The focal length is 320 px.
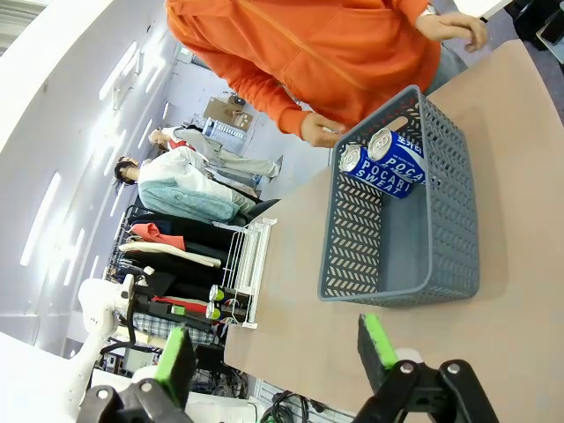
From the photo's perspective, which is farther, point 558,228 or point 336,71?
point 336,71

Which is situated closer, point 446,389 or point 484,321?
point 446,389

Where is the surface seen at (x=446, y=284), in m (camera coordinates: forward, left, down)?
(0.330, -0.189, 0.077)

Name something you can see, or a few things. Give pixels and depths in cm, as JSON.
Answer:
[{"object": "basket", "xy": [397, 265], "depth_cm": 51.9}]

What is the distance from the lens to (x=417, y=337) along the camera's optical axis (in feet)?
1.407

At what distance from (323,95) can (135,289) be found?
0.753 metres

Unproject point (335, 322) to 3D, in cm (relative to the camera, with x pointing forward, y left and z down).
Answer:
(62.2, -10.7, 21.3)

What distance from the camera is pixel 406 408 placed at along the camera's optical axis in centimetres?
8.3

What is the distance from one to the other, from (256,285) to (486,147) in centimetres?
80.6

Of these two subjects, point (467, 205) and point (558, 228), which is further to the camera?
point (467, 205)

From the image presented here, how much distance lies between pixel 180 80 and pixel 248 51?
4.445 metres

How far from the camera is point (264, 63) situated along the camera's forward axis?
2.081ft

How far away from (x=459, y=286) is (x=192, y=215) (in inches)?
61.31

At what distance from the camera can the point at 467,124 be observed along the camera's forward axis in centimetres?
45.8

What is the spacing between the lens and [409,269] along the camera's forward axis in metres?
0.490

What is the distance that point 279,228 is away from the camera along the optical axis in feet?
3.401

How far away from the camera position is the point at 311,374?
24.59 inches

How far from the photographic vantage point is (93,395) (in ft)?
0.256
